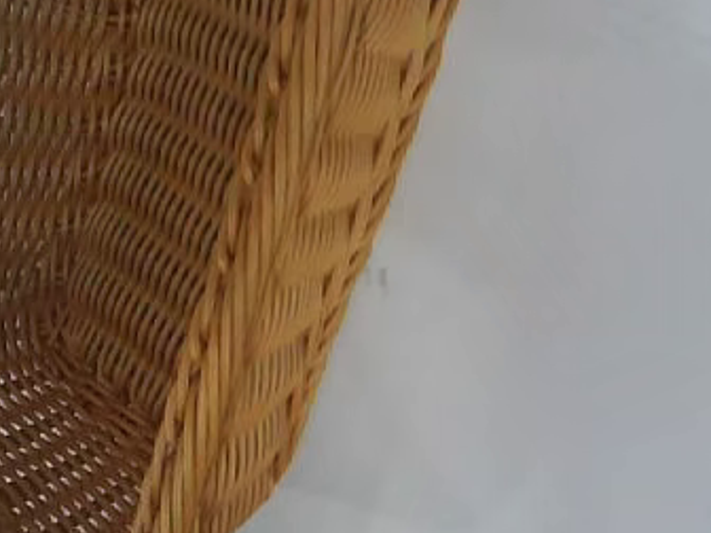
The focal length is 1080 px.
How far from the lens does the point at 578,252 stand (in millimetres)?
287

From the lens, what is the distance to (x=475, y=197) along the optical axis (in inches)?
12.02

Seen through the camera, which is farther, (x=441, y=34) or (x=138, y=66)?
(x=138, y=66)

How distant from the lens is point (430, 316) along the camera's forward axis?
1.035 ft

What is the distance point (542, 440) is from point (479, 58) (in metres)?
0.11

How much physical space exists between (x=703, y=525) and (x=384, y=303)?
10.9 cm

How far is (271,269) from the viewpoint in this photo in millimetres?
244

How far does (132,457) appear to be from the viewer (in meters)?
0.38

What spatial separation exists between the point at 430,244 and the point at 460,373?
0.126 feet

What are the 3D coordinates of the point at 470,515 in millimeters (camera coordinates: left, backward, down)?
(-33, -310, 71)

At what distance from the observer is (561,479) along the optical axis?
0.29 m

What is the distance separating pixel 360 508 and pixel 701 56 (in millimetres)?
164

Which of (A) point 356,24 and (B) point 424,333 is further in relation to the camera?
(B) point 424,333

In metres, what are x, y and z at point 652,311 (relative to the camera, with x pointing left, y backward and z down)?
(-0.075, -0.276, 0.012)

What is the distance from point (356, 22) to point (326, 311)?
10.3 centimetres

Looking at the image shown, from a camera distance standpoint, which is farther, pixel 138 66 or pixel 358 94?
pixel 138 66

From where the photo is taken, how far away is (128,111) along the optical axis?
38.0 centimetres

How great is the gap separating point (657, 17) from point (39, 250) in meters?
0.23

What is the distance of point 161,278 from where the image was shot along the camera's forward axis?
0.38 meters

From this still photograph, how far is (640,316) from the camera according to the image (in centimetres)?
27.8

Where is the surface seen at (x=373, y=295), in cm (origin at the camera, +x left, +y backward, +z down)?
(-0.5, -32.8, 0.9)
